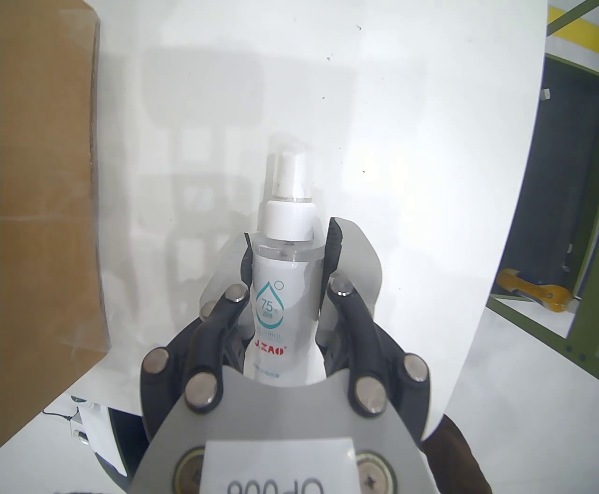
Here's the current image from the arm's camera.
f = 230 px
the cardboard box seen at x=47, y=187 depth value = 5 inches
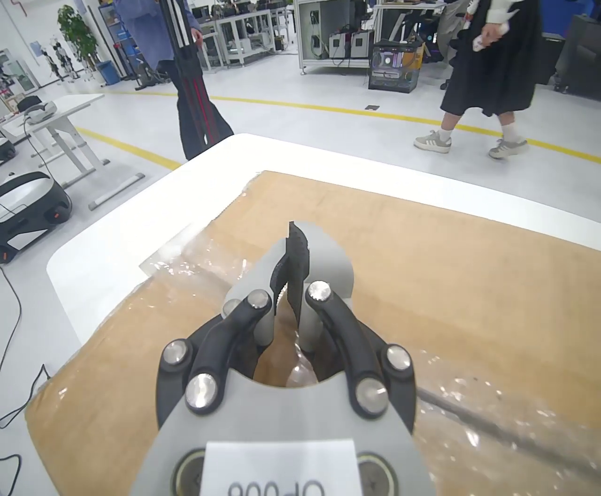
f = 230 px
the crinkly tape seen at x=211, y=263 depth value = 6 inches
